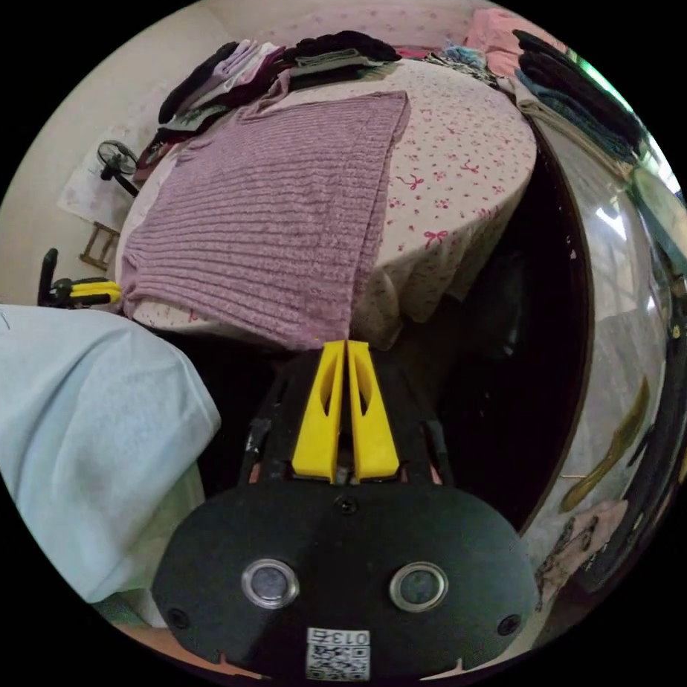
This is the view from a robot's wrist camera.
(1) Pixel (290, 517): less than 6.6 cm from camera?
Solution: yes
(2) Can you measure pixel (253, 325) to pixel (470, 186), in cm?
Solution: That's roughly 31.5 cm.
(3) Depth of pixel (249, 496) from the viewer, in cm?
Solution: Close to 4.5 cm.
(4) Which one is less deep in the scene, pixel (366, 193) or pixel (400, 444)?
Solution: Looks like pixel (400, 444).
(5) How far into the scene is pixel (253, 325), counting from the camera, in cm?
Solution: Roughly 22.3 cm.
